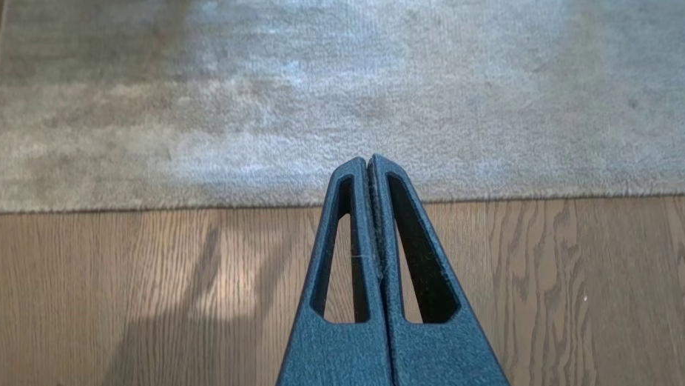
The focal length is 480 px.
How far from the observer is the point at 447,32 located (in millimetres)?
728

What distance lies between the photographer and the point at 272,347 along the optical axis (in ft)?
2.08

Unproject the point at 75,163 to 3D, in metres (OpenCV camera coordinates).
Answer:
(-0.389, -0.042, 0.682)

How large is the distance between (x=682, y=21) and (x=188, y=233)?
2.629 feet

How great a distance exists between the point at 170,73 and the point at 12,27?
269 mm

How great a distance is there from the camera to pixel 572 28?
2.396 feet

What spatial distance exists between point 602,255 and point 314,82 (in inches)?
18.57

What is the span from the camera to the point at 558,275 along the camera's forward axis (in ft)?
2.14

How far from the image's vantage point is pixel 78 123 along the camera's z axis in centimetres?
69.5

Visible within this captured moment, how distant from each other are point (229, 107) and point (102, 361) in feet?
1.28

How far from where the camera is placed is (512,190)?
2.219 ft

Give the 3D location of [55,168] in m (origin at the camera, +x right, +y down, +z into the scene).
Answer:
(-0.419, -0.035, 0.681)

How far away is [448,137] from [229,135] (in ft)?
1.04

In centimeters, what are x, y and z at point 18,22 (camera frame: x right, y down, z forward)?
(-50.8, -26.6, 72.9)

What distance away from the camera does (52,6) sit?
0.73 metres

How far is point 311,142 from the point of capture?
0.69 metres

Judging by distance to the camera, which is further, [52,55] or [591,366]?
[52,55]

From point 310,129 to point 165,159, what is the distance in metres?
0.21

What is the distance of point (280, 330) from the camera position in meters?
0.64

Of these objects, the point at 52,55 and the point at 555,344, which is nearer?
the point at 555,344
